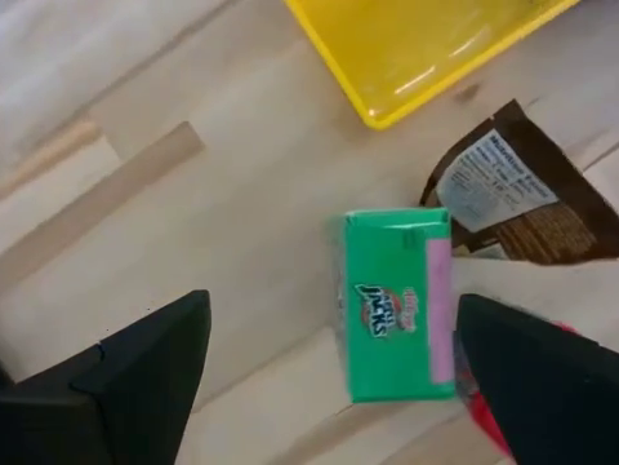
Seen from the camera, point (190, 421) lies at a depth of 27.8 cm.
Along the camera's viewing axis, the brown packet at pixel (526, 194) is 18.6 cm out.
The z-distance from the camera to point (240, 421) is 27.9 cm.
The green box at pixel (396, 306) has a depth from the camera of 15.4 cm.
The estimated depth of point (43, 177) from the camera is 27.4 cm.
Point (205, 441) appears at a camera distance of 27.9 cm.
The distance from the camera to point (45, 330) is 27.7 cm.
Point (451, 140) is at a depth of 27.3 cm.
